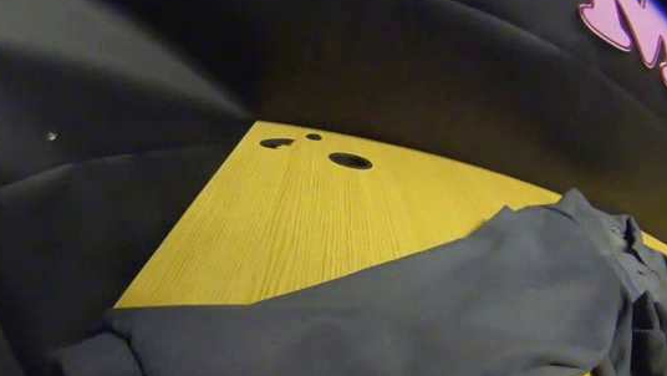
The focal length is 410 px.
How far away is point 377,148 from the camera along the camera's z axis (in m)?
0.590

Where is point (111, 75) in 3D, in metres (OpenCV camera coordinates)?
(-0.278, -0.191, 0.469)

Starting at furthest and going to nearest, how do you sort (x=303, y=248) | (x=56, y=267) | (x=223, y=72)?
(x=223, y=72)
(x=56, y=267)
(x=303, y=248)

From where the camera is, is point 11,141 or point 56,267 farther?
point 56,267

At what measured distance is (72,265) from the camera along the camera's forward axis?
1.533 feet

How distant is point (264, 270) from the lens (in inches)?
10.04

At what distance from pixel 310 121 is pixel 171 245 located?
0.399m

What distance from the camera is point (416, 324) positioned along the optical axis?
0.698 feet

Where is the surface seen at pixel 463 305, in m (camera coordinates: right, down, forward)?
(0.091, 0.077, 0.245)

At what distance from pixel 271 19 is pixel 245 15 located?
3.4cm

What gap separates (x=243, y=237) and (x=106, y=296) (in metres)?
0.385

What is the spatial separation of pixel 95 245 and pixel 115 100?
24.4 centimetres

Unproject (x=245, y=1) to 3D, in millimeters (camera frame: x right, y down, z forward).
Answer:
(-83, -287, 481)

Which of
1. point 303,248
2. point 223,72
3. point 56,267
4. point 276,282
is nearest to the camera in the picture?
point 276,282

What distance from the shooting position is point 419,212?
40.2cm

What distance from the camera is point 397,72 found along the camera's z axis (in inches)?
21.88

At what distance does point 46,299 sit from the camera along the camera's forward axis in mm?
444

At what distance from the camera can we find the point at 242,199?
0.352 m

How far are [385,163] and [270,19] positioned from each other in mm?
259

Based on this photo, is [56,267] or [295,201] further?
[56,267]

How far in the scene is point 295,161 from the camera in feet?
1.551

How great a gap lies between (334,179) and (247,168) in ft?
0.311

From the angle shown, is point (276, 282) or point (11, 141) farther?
point (11, 141)
